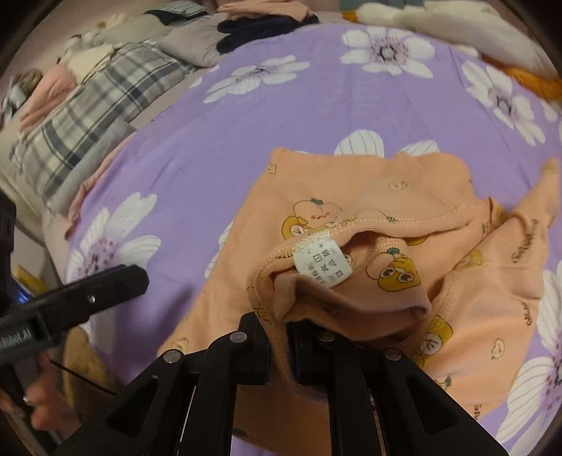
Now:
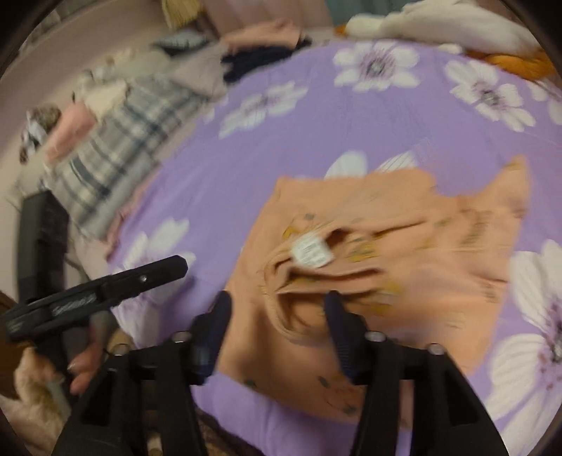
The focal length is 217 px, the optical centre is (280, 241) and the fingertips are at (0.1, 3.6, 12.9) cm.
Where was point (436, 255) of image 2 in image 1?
[486, 272]
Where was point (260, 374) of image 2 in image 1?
[252, 423]
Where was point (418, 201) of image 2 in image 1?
[459, 195]
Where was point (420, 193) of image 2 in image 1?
[459, 186]
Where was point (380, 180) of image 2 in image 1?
[408, 163]
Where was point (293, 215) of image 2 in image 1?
[293, 198]
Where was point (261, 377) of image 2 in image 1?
[252, 427]
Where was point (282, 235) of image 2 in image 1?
[280, 229]
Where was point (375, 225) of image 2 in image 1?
[414, 227]
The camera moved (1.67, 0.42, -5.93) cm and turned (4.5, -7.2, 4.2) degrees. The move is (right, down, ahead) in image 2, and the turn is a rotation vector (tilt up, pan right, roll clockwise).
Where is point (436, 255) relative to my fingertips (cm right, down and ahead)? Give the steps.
Same point in image 1: (486, 272)
Lens distortion: too large to triangulate
Estimated depth ~ 11.9 cm
Right of the camera ~ 10.6 cm
Down from the camera ~ 1.0 cm
Offset = (right, down, depth) - fingertips = (10.6, 1.0, 11.9) - (0.1, 3.6, 12.9) = (10.5, -2.6, -1.0) cm
If I closed now, would that point be between the fingertips? no
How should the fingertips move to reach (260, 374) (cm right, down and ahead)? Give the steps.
Same point in image 1: (252, 423)
Lens distortion: too large to triangulate
Estimated depth ~ 14.2 cm
Right of the camera ~ -1.5 cm
Down from the camera ~ 10.1 cm
Offset = (right, down, depth) - fingertips = (-1.5, 10.1, 14.2) - (0.1, 3.6, 12.9) = (-1.6, 6.5, 1.3) cm
If I closed now, would that point be between the fingertips? no
